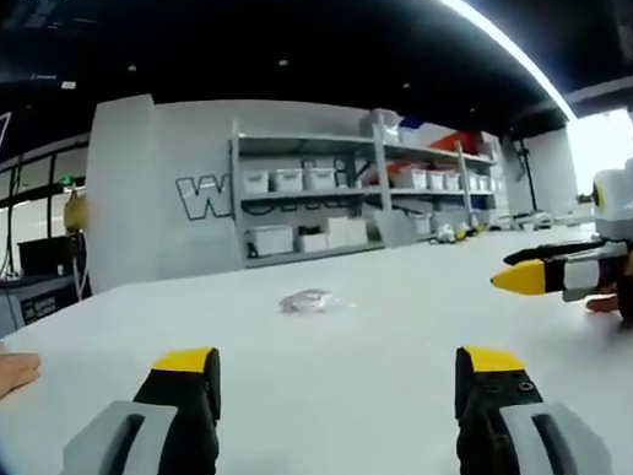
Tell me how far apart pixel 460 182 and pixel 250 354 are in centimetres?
507.1

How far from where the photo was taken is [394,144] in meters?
3.870

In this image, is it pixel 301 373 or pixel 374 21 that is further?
pixel 374 21

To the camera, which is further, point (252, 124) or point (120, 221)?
point (252, 124)

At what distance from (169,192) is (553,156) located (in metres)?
7.431

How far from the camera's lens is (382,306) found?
1.201 ft

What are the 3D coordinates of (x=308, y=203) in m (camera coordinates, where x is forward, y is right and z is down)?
(4.126, -0.131, -0.549)

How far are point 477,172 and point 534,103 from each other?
2316 mm

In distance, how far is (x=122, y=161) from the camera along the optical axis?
2864 mm

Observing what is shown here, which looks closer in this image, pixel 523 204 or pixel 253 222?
pixel 253 222

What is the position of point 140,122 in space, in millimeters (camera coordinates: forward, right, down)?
(2975, -2721, -1724)

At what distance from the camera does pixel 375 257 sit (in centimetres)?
97.7

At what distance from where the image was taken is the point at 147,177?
307.4cm

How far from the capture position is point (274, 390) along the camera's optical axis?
6.99 inches

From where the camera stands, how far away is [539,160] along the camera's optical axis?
4.118m

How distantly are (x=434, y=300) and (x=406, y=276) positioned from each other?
198mm

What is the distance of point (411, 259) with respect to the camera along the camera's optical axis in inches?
30.98

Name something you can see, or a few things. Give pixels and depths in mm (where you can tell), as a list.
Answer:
- small clear resealable bag [304,301]
- white table [369,435]: 116 mm
